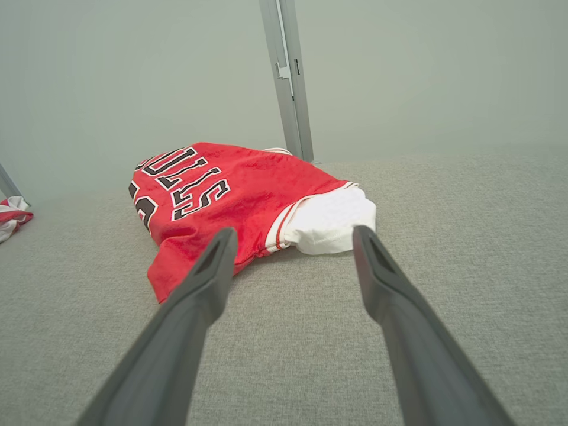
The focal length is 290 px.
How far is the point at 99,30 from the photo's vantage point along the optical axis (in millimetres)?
710

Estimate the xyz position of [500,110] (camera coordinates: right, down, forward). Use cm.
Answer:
(51.9, -24.6, 68.7)

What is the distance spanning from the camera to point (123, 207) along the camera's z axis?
0.46 m

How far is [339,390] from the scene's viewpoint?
18.2cm

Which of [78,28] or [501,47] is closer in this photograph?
[501,47]

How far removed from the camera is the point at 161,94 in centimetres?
77.5

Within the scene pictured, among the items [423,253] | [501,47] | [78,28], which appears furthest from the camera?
[78,28]

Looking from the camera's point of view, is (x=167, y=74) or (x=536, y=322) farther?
(x=167, y=74)

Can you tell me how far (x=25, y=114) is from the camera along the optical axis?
850 millimetres

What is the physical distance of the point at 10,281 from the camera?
34.1 cm

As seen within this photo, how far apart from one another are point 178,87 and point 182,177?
53.9cm

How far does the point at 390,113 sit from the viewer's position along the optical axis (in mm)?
733

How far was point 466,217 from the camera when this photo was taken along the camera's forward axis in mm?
293

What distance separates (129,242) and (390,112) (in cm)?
65.7

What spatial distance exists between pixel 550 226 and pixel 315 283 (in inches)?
8.88

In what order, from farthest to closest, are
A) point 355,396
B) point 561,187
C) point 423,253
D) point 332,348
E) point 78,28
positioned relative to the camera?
point 78,28, point 561,187, point 423,253, point 332,348, point 355,396

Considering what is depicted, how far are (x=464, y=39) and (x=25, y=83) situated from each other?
114.6cm

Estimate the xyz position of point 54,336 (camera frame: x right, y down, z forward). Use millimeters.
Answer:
(-207, 112, 257)

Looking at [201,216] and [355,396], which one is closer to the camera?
[355,396]

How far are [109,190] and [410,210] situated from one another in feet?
1.72

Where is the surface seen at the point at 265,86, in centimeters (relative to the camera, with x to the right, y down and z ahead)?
(-4.6, -31.9, 73.5)

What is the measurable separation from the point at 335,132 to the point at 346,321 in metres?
0.64

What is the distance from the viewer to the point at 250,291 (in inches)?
10.07
